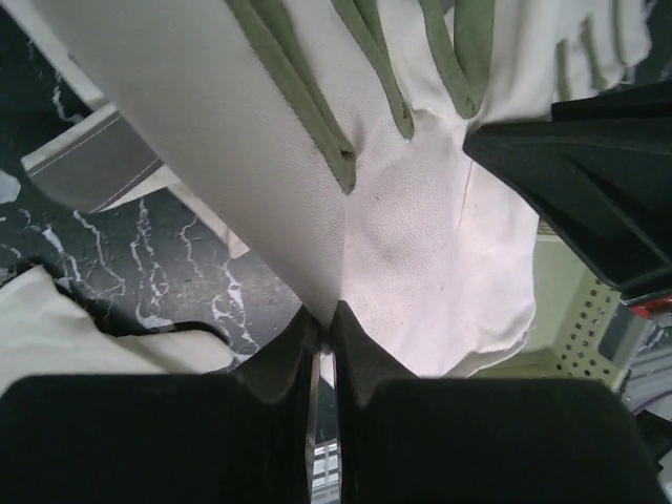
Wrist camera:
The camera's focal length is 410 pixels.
1. is the camera less than 370 mm away from the white glove at <420, 263>
Reply YES or NO.
YES
2. Say the depth of pixel <550, 21>.
124 mm
3. Taking pixel <64, 129> as the reference, how far behind it is pixel <570, 334> in depth?
245 mm
4. Is pixel <593, 390> set back farther from the camera than pixel <87, 265>? Reply YES or NO.
NO
5. Do you think pixel <221, 28> or pixel <639, 174> is closer to the camera?
pixel <221, 28>
